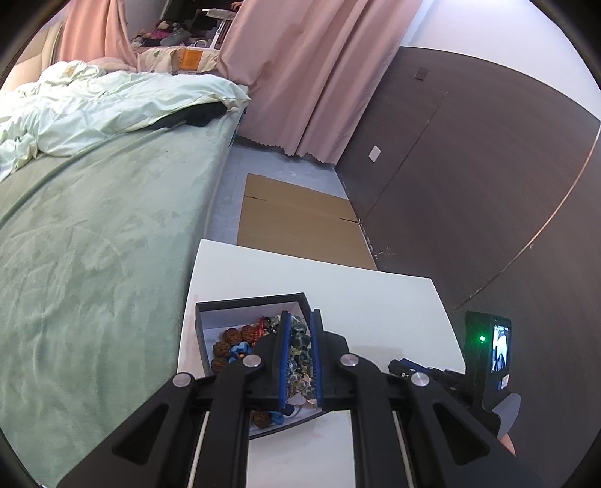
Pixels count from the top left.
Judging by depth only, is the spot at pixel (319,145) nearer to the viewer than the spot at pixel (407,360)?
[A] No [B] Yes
A
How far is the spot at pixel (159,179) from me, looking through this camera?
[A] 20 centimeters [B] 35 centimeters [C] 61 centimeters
B
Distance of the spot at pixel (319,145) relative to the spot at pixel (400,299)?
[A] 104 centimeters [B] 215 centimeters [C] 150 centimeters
C
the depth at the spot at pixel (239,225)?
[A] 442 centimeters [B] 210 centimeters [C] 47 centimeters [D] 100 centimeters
D
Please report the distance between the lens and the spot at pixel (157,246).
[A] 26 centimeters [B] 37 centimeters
A
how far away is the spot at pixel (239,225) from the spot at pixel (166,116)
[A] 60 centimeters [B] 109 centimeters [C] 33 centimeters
A
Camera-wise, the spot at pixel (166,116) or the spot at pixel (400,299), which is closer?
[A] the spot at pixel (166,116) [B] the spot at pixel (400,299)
B
